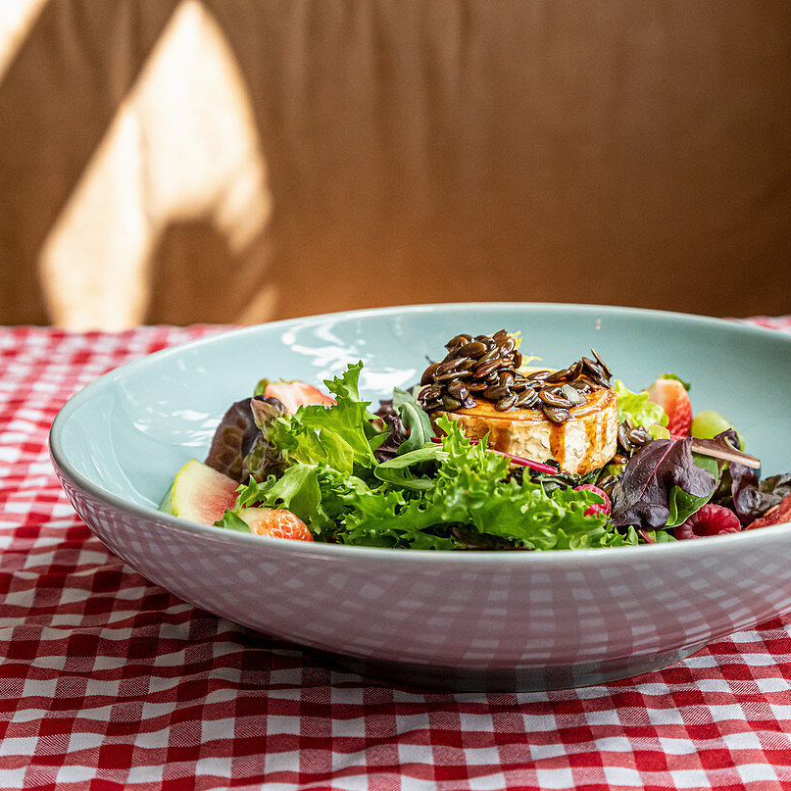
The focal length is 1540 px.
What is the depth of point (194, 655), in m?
0.455
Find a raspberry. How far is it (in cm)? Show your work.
Position in the image: (709, 522)
Opposite edges: (673, 531), (736, 518)
Apparent span = √((736 − 673)² + (531 − 518)²) = 64 px
Actual span ≈ 2.1 cm
Depth = focal length × actual span ÷ apparent span = 1540 × 2.1 ÷ 64 = 50.5 cm
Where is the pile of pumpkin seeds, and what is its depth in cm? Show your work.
Position in the image: (506, 379)
Opposite edges: (423, 372), (609, 386)
Apparent span = √((609 − 423)² + (386 − 372)²) = 187 px
Actual span ≈ 6.6 cm
Depth = focal length × actual span ÷ apparent span = 1540 × 6.6 ÷ 187 = 54.4 cm
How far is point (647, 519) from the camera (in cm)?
48.7
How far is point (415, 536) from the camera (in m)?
0.425
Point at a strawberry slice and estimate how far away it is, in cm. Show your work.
Position in the image: (274, 522)
Opposite edges: (238, 512), (313, 537)
Apparent span = √((313 − 238)² + (537 − 512)²) = 79 px
Actual span ≈ 2.3 cm
Depth = focal length × actual span ÷ apparent span = 1540 × 2.3 ÷ 79 = 44.8 cm
